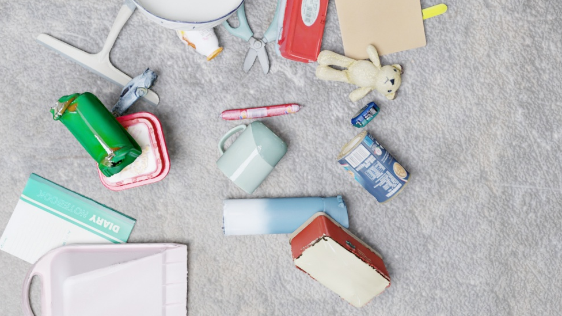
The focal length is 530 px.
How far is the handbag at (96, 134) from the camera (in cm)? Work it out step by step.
Opposite edges: (62, 96), (126, 166)
True size ≈ 13.9 cm
Size in the image = sqrt((126 - 62)^2 + (166 - 96)^2) = 95 px
Distance from the camera = focal length * true size / size in the image = 530 * 13.9 / 95 = 77.5 cm
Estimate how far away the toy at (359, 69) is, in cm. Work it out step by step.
Opposite edges: (316, 75), (403, 69)
True size ≈ 15.2 cm
Size in the image = sqrt((403 - 316)^2 + (75 - 69)^2) = 87 px
Distance from the camera = focal length * true size / size in the image = 530 * 15.2 / 87 = 92.6 cm
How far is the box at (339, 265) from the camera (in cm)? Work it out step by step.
Opposite edges: (297, 229), (381, 292)
True size ≈ 17.7 cm
Size in the image = sqrt((381 - 297)^2 + (292 - 229)^2) = 105 px
Distance from the camera = focal length * true size / size in the image = 530 * 17.7 / 105 = 89.3 cm
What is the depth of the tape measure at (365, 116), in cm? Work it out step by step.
Opposite edges: (353, 126), (377, 105)
True size ≈ 5.5 cm
Size in the image = sqrt((377 - 353)^2 + (126 - 105)^2) = 32 px
Distance from the camera = focal length * true size / size in the image = 530 * 5.5 / 32 = 91.1 cm
